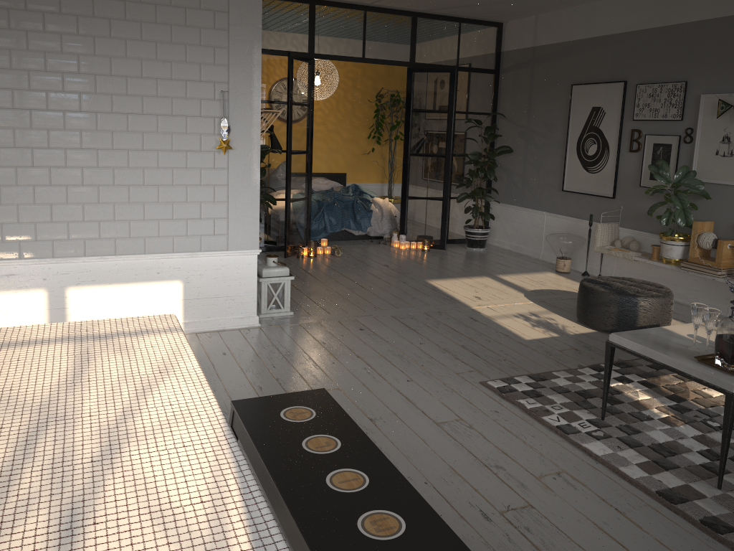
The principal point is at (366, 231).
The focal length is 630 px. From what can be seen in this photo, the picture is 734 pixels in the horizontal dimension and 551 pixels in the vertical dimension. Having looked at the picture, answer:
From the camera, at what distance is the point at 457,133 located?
8.52m

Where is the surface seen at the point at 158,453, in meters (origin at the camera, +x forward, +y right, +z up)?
(1.42, -0.47, -0.49)

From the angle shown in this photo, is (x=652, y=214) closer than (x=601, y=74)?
Yes

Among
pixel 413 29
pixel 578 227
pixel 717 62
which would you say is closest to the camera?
pixel 717 62

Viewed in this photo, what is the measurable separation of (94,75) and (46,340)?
253 cm

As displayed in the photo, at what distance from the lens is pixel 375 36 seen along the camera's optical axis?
783 centimetres

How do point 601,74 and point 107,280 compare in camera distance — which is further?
point 601,74

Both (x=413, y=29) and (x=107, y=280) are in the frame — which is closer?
(x=107, y=280)

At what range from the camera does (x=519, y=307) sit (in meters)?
5.67

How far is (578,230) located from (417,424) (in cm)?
467

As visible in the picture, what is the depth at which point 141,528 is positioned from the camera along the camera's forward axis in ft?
3.79

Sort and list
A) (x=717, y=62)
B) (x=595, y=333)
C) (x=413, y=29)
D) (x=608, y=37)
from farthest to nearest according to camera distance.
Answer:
(x=413, y=29) → (x=608, y=37) → (x=717, y=62) → (x=595, y=333)

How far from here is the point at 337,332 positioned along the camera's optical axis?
4.78m

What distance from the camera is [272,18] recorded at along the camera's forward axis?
7279mm

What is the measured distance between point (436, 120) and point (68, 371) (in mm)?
6681

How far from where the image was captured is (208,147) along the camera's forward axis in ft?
14.7

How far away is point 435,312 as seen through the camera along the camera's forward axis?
5.40m

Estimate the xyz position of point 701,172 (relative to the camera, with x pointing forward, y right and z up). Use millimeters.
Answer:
(5837, 3077, 548)

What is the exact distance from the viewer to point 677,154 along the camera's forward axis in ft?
19.9

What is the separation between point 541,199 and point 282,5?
12.8 ft

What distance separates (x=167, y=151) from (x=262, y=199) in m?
3.21

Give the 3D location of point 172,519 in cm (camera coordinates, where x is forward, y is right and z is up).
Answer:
(119, -36, -54)

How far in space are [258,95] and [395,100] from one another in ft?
19.1
